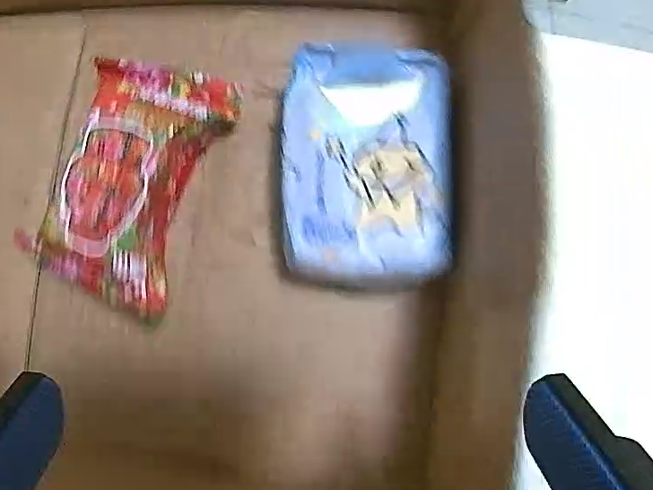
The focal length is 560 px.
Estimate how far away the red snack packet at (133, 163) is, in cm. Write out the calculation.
True size ≈ 10.6 cm
Edges: (86, 288), (169, 69)
Size in pixels = sqrt((169 - 86)^2 + (288 - 69)^2) = 234 px
Depth = focal length * true size / size in pixels = 560 * 10.6 / 234 = 25.4 cm
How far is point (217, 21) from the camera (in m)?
0.273
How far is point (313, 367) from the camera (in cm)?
24.3
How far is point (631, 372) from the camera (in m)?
0.234
